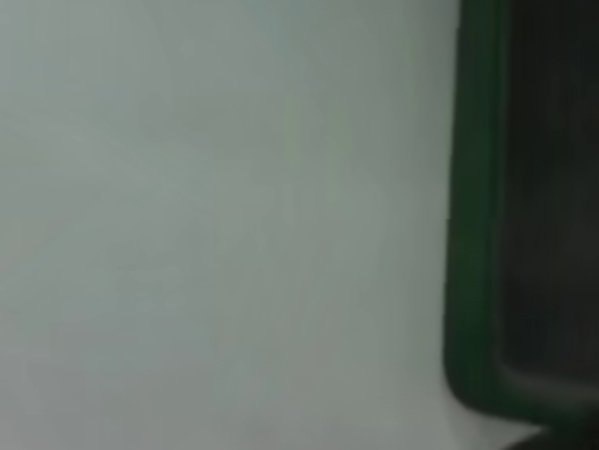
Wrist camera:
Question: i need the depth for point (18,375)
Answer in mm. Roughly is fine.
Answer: Roughly 188 mm

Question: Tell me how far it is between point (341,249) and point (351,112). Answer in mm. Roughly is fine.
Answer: Roughly 27 mm

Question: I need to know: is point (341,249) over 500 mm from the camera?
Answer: No

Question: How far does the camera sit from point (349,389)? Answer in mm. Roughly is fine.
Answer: Roughly 210 mm

